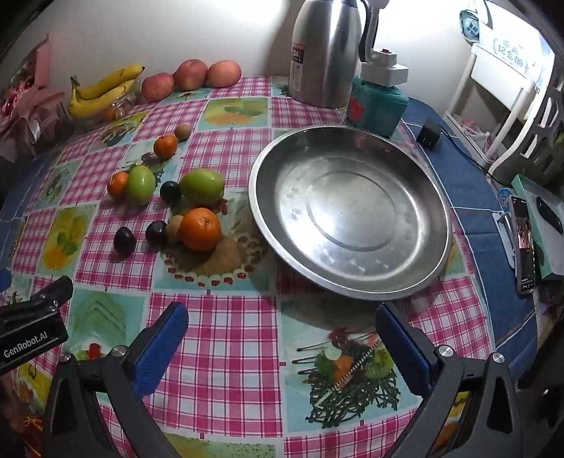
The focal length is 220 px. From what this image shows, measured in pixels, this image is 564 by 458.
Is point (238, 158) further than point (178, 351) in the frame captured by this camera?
Yes

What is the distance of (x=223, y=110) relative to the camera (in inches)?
13.45

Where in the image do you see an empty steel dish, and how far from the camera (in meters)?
[348, 208], 0.245 meters

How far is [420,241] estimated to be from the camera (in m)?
0.22

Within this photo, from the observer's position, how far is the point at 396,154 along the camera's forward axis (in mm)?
266

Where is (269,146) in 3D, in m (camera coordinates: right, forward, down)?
(-0.014, 0.243, -0.095)

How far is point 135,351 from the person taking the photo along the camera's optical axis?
0.192 feet

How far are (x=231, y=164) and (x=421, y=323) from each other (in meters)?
0.28

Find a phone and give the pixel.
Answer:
[524,241]

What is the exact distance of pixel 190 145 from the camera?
0.29m

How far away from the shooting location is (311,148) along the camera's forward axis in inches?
10.92

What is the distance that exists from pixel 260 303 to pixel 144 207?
7.19 inches

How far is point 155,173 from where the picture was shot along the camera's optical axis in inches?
10.35

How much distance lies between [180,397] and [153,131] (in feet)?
1.27

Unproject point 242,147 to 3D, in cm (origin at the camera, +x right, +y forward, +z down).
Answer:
(-5.5, 29.1, -11.4)

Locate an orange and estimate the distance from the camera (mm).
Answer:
(201, 229), 186 mm

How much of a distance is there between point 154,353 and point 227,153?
10.46 inches

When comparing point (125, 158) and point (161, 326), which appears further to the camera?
point (125, 158)

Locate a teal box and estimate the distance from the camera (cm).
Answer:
(375,104), 27.1 cm

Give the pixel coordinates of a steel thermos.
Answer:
(325,50)

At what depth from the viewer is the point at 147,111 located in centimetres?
35.5

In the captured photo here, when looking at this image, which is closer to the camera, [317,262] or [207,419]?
[207,419]
